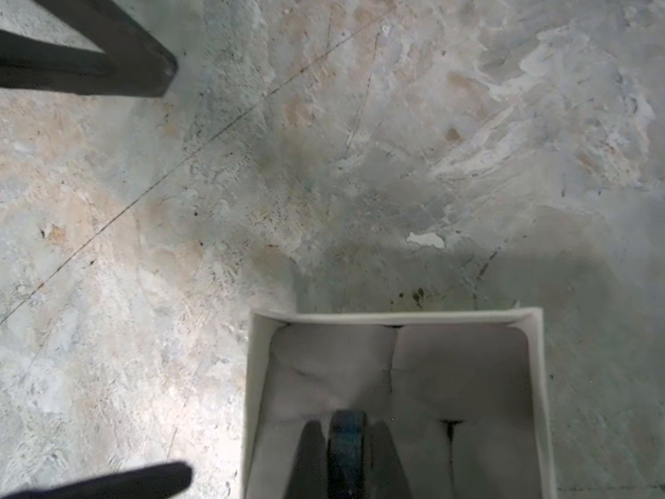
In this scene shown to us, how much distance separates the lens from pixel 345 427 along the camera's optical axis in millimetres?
92

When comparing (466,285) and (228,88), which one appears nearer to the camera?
(466,285)

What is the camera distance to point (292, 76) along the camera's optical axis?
0.513ft

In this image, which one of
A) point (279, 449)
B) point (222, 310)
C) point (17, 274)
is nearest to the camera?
point (279, 449)

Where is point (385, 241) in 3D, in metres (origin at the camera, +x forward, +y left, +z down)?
(0.144, -0.017, -0.003)

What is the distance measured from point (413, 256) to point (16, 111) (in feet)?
0.571

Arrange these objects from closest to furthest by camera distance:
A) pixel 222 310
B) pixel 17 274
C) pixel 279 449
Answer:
1. pixel 279 449
2. pixel 222 310
3. pixel 17 274

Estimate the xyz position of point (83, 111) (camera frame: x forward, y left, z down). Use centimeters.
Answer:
(17.6, 10.1, -5.2)

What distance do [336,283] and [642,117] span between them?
105 millimetres

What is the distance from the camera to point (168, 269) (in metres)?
0.161

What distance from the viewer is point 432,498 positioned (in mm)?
118

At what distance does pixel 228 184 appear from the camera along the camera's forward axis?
15.8 centimetres

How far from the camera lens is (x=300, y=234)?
5.93 inches

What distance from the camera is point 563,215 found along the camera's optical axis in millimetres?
133

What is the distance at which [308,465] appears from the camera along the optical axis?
84mm

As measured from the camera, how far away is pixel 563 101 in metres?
0.135

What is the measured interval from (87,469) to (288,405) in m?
0.083

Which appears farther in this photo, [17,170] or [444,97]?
[17,170]

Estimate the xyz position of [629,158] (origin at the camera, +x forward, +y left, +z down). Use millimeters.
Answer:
(130, -89, -26)

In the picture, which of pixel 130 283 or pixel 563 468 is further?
pixel 130 283

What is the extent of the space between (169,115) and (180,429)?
10.4 cm

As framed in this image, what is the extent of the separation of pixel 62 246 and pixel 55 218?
11mm

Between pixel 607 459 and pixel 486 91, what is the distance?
104mm
